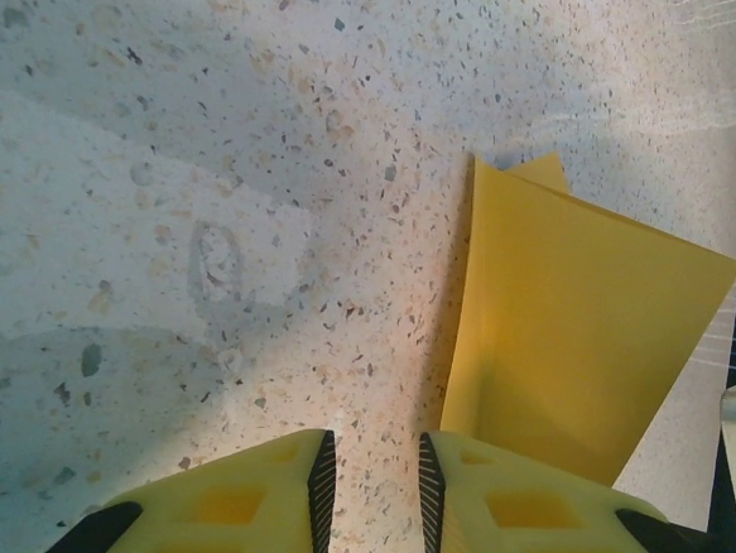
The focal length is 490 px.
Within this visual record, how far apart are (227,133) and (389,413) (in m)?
0.09

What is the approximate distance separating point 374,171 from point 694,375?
460 millimetres

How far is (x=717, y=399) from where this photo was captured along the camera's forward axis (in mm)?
553

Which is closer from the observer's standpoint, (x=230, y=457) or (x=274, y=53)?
(x=230, y=457)

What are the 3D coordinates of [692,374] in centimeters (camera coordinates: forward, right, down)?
(44.5, 29.7, 9.0)

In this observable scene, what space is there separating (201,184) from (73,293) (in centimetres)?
3.0

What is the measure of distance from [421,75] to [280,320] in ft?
0.27

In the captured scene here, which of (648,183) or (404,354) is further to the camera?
(648,183)

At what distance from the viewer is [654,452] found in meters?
0.37

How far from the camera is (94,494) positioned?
88 millimetres

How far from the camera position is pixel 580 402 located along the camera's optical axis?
0.15 metres

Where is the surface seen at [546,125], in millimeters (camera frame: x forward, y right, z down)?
(198, 72, -61)

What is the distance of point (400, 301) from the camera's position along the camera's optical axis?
0.14m

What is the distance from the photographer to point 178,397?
0.320 ft

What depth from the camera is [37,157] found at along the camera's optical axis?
77 mm

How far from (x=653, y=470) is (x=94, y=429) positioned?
407mm

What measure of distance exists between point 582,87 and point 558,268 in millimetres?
113

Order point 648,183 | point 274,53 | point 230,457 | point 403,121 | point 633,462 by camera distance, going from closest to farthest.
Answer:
1. point 230,457
2. point 274,53
3. point 403,121
4. point 648,183
5. point 633,462

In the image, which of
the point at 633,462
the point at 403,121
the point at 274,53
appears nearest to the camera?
the point at 274,53

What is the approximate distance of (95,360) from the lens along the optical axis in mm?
86

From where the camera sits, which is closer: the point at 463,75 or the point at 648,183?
the point at 463,75

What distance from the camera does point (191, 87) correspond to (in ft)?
0.31

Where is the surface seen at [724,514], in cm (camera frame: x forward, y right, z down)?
(57.3, 42.0, 28.0)
